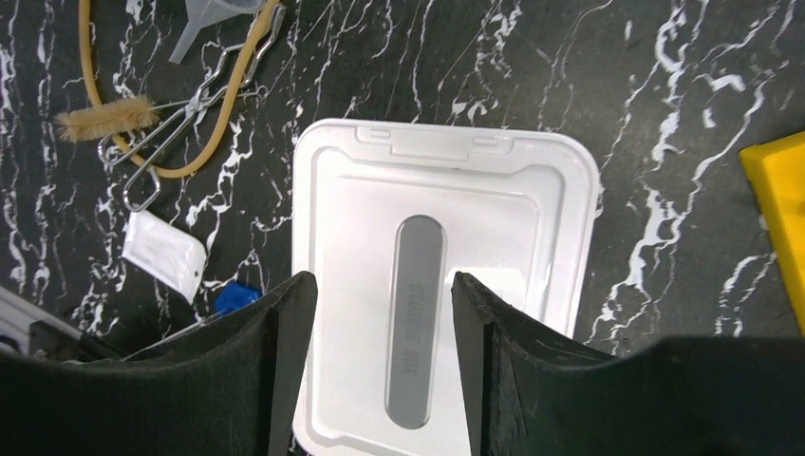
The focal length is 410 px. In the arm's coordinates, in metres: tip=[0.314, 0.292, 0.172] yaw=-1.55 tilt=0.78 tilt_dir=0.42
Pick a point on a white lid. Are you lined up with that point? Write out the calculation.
White lid: at (428, 201)
Spot straight below the gripper: (462, 226)
Error right in the image: about -0.024 m
Error up in the image: about 0.016 m
Image right, in the arm's axes = (cos(yaw), sin(yaw)) = (cos(-1.55), sin(-1.55)) = (0.021, -1.000)
Image up, in the arm's axes = (-sin(yaw), cos(yaw)) = (1.000, 0.021)
Move = error right * image right + error up * image up = -0.024 * (0.021, -1.000) + 0.016 * (1.000, 0.021) = (0.015, 0.024) m
New position = tip + move = (0.314, 0.292) + (0.015, 0.024) = (0.329, 0.316) m
Length of the move = sqrt(0.015^2 + 0.024^2) = 0.028 m
Lined up (within 0.02 m)? 0.028 >= 0.02, so no
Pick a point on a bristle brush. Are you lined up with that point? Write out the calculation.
Bristle brush: at (126, 114)
Spot straight below the gripper: (462, 226)
Error right in the image: about -0.288 m
Error up in the image: about 0.084 m
Image right, in the arm's axes = (cos(yaw), sin(yaw)) = (cos(-1.55), sin(-1.55)) = (0.021, -1.000)
Image up, in the arm's axes = (-sin(yaw), cos(yaw)) = (1.000, 0.021)
Move = error right * image right + error up * image up = -0.288 * (0.021, -1.000) + 0.084 * (1.000, 0.021) = (0.078, 0.290) m
New position = tip + move = (0.314, 0.292) + (0.078, 0.290) = (0.392, 0.582) m
Length of the move = sqrt(0.078^2 + 0.290^2) = 0.300 m
Lined up (within 0.02 m)? 0.300 >= 0.02, so no
